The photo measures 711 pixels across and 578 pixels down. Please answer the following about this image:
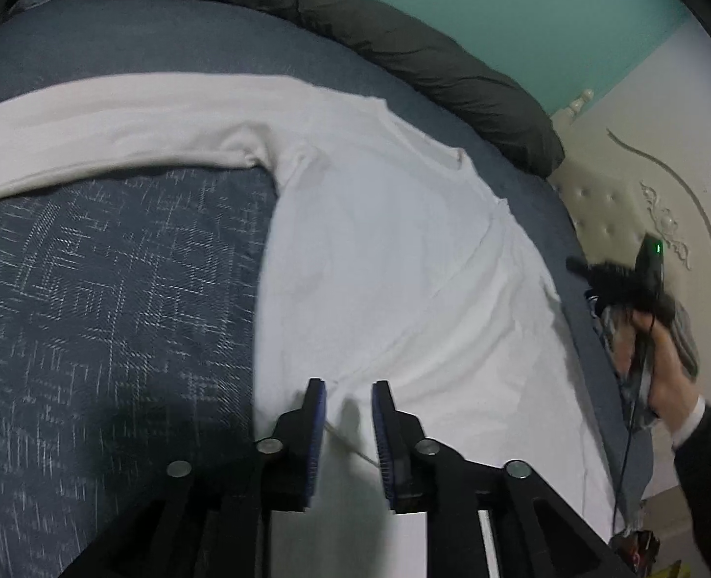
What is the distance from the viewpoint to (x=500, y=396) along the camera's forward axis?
22.1cm

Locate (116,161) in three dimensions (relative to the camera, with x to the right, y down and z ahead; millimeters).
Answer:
(-127, -71, 115)

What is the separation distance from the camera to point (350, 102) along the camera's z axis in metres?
0.35

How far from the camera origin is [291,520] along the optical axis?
3.90 inches

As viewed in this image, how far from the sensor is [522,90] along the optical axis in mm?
828

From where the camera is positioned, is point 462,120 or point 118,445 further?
point 462,120

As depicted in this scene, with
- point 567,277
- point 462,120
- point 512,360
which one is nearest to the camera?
point 512,360

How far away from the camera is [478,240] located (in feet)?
1.13

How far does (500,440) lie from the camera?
0.20 m

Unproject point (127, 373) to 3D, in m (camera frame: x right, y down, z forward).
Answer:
(-0.091, 0.033, 0.093)

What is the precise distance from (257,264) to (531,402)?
0.27 meters

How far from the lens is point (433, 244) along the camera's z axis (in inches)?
10.57

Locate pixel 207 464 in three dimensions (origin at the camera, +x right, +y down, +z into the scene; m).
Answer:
(-0.058, 0.069, 0.095)

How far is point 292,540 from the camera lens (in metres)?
0.09

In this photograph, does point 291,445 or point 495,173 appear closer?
point 291,445

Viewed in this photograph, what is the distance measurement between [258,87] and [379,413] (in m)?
0.29

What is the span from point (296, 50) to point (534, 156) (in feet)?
2.96

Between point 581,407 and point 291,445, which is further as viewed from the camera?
point 581,407

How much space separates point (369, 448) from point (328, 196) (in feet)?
0.53

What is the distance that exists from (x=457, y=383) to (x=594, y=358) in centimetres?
52.5

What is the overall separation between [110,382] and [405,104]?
2.170ft

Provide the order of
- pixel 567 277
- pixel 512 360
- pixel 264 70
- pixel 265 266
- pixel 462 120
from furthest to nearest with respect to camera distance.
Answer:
pixel 462 120, pixel 567 277, pixel 264 70, pixel 512 360, pixel 265 266

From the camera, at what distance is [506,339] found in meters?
0.27
